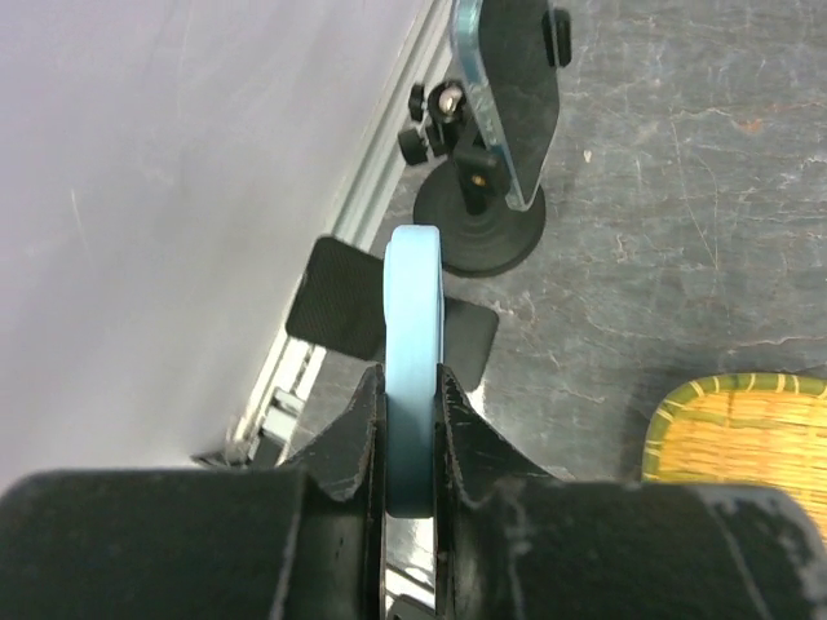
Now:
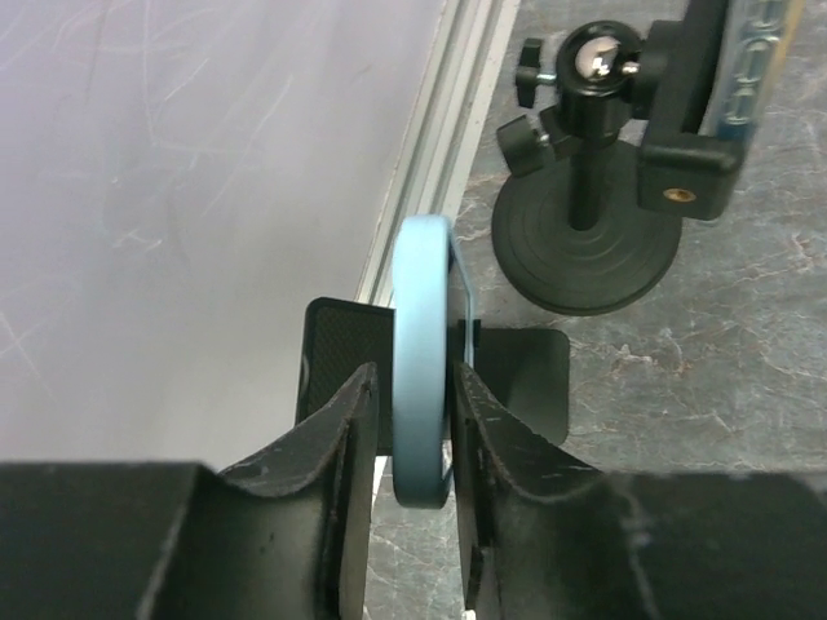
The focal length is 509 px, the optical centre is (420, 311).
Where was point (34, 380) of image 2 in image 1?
[86, 255]
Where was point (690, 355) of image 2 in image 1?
[540, 312]
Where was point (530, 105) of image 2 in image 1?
[419, 122]
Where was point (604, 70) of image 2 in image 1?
[453, 107]
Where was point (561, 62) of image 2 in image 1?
[430, 100]
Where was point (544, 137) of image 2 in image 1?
[427, 143]
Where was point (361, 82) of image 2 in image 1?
[330, 88]
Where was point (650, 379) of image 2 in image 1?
[511, 326]
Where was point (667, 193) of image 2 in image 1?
[473, 179]
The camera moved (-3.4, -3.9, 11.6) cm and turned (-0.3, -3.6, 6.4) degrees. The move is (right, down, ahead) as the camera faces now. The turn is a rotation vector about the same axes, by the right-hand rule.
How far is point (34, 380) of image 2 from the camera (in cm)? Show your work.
Match in image 1: (86, 255)
Lens distortion: small
Without the rotation = (86, 255) rotated by (0.3, 3.6, -6.4) degrees = (126, 289)
Parallax in x = 126 − 34 = 92 px
Pixels from centre = 126 − 420 = -294 px
Depth = (focal length × move right − pixels from centre × move ahead) ÷ parallax = (509 × (-3.4) − (-294) × 11.6) ÷ 92 = (-1730.6 − (-3410.4)) ÷ 92 = 1679.8 ÷ 92 = 18.3 cm
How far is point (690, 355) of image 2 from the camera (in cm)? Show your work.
Match in image 1: (540, 312)
Lens distortion: small
Without the rotation = (540, 312) rotated by (0.3, 3.6, -6.4) degrees = (573, 294)
Parallax in x = 573 − 690 = -117 px
Pixels from centre = 573 − 420 = 153 px
Depth = (focal length × move right − pixels from centre × move ahead) ÷ parallax = (509 × (-3.4) − 153 × 11.6) ÷ (-117) = (-1730.6 − 1774.8) ÷ (-117) = -3505.4 ÷ (-117) = 30.0 cm
